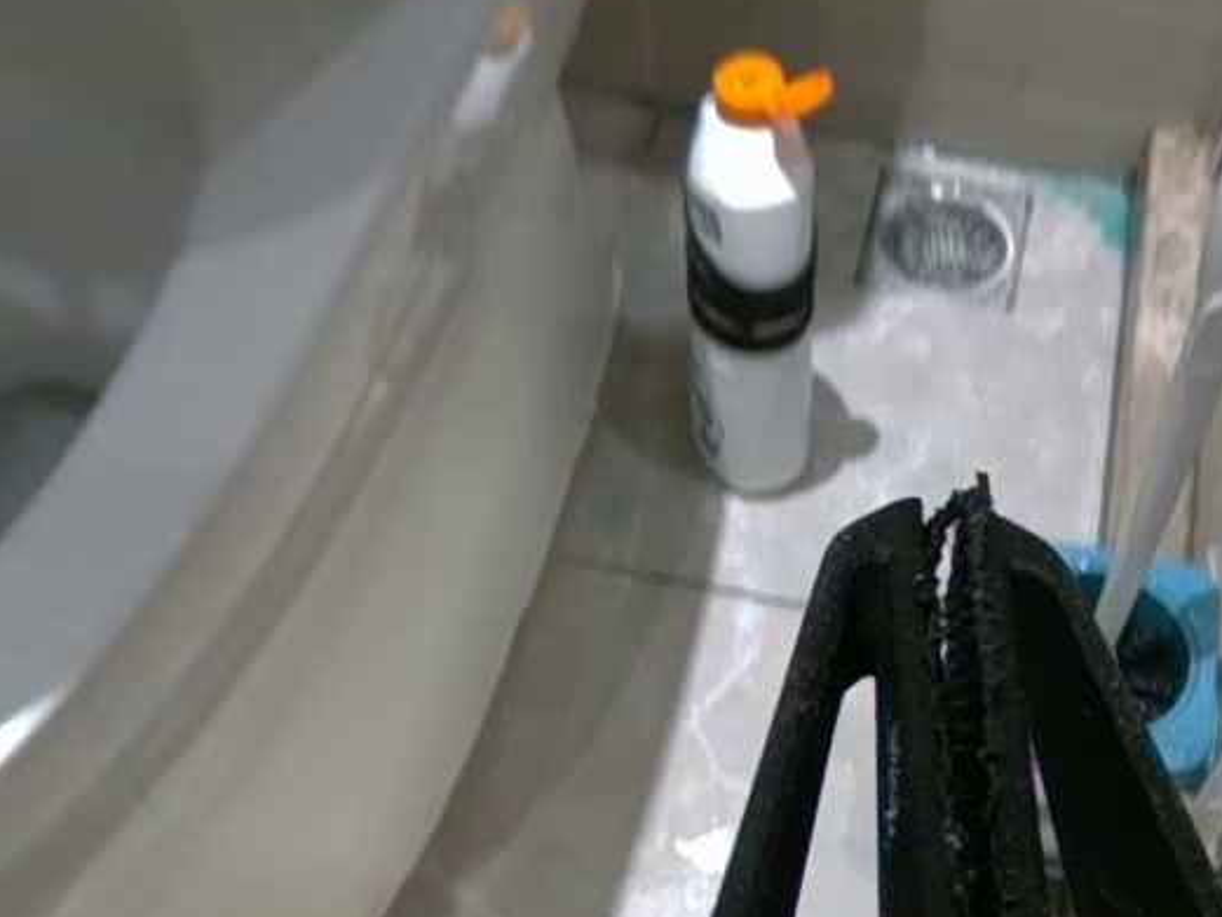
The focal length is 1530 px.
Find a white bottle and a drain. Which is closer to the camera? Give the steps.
White bottle: at (744, 153), depth ≈ 64.6 cm
Drain: at (941, 235), depth ≈ 93.8 cm
Comparison: 64.6 < 93.8
Closer to the camera: white bottle
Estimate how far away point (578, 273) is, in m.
0.811
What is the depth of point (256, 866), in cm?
59.9
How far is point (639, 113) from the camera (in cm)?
98.4
